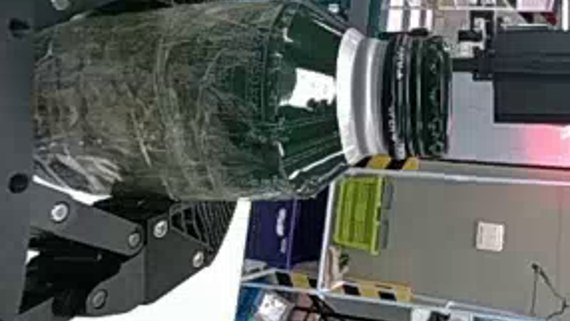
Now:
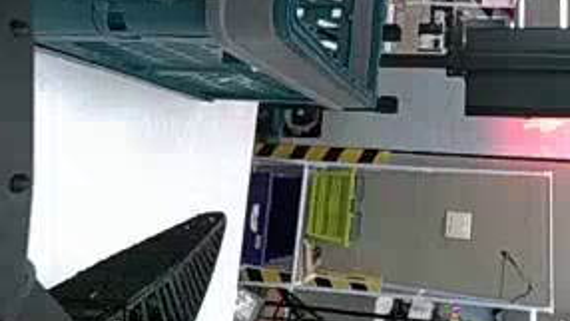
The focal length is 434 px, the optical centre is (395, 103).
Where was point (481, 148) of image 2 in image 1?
[514, 156]
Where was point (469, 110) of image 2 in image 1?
[499, 116]
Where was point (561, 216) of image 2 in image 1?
out of view
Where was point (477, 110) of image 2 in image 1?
[508, 116]
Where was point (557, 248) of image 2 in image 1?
out of view
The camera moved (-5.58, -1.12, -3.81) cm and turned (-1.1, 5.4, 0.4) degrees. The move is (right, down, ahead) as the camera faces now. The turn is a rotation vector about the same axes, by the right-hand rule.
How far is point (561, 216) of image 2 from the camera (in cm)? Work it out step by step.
Same point in image 1: out of view, so can't triangulate
Depth ≈ 209.8 cm
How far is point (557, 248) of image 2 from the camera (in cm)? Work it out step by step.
Same point in image 1: out of view, so can't triangulate
Depth ≈ 207.1 cm
